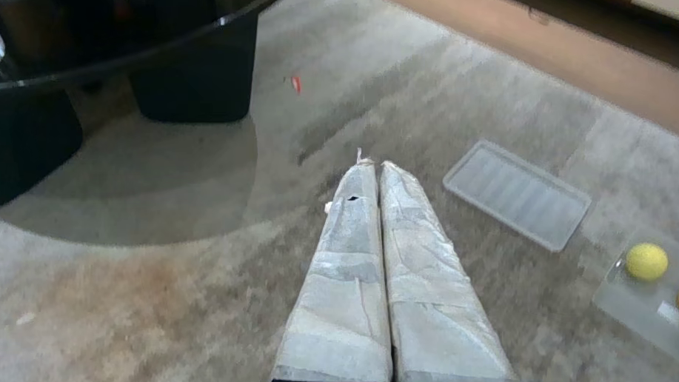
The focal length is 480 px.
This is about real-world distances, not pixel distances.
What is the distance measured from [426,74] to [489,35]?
1.035 feet

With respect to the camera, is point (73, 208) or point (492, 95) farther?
point (492, 95)

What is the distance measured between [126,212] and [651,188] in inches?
43.67

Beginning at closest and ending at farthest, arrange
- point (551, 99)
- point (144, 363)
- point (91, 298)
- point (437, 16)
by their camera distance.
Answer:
point (144, 363) → point (91, 298) → point (551, 99) → point (437, 16)

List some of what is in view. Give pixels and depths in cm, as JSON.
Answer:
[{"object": "box", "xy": [634, 306], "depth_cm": 84.8}]

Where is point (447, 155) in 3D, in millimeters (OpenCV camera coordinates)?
(242, -77, 1082)

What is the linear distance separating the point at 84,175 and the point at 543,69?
119.8 centimetres

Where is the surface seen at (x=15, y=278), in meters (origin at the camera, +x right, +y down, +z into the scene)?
(-0.564, 0.153, 0.812)

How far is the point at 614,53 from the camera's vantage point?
1.429 meters

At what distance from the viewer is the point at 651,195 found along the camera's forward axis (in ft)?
3.425

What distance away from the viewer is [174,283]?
0.825 metres

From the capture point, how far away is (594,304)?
85.5cm

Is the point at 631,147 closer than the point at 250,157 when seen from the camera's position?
No

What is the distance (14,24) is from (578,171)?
1.066 metres

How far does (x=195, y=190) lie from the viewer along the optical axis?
0.967 metres

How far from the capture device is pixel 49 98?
0.890 m

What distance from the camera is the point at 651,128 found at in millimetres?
1197

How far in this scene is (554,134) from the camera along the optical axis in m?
1.159
